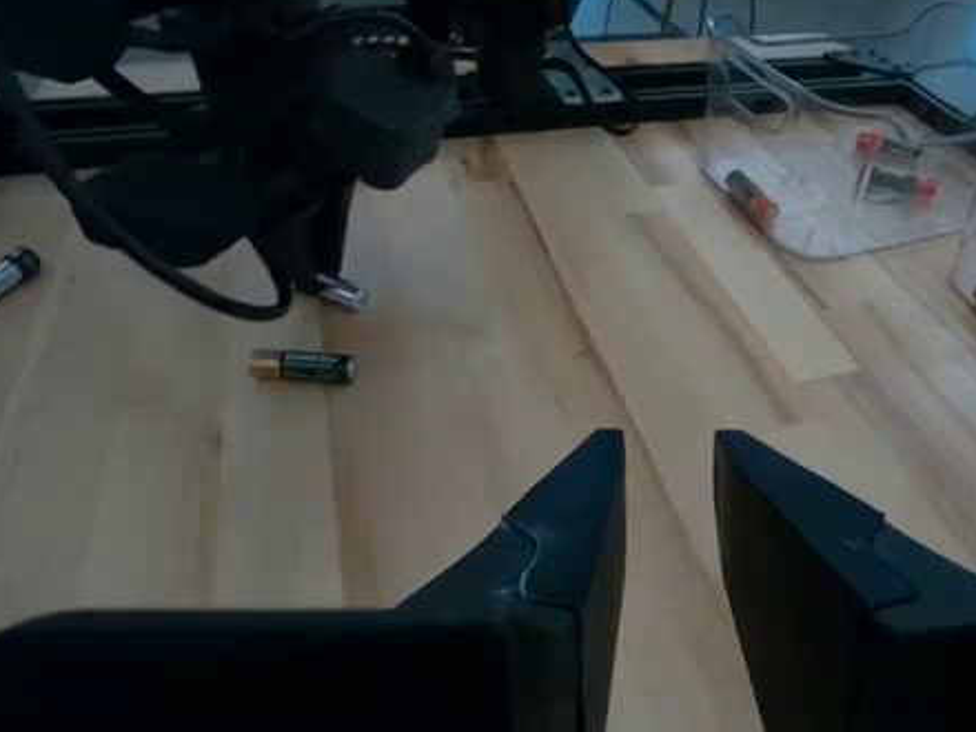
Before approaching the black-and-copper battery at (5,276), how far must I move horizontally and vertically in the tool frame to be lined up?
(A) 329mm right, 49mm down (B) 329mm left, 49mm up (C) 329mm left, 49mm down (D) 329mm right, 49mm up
C

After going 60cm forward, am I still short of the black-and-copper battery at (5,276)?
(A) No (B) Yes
A

